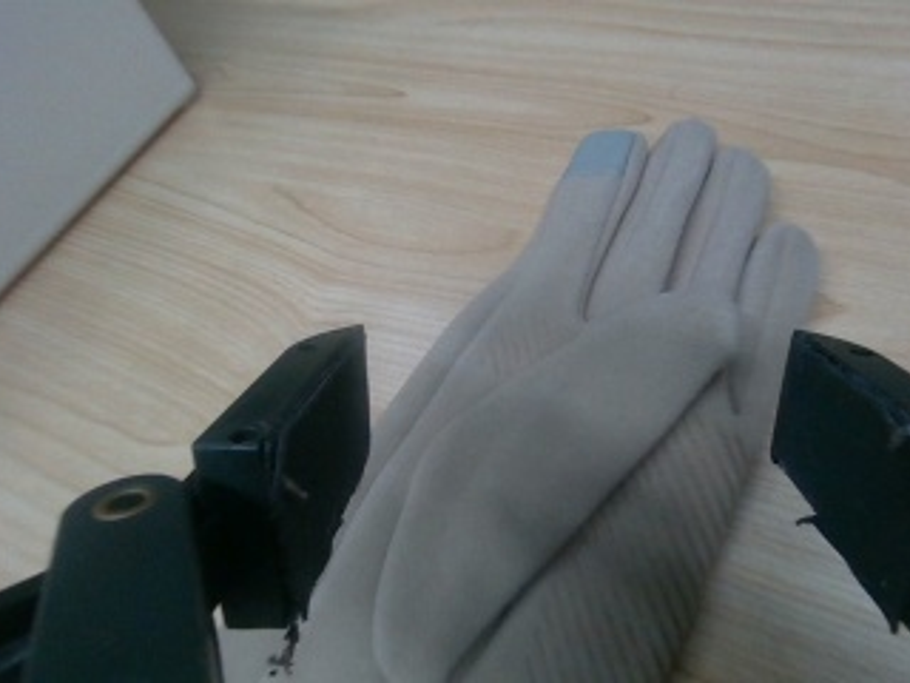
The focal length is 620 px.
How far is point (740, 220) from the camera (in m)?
0.171
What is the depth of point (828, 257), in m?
0.169
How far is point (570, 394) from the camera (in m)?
0.140
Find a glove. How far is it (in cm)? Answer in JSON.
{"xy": [573, 431], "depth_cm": 13.6}
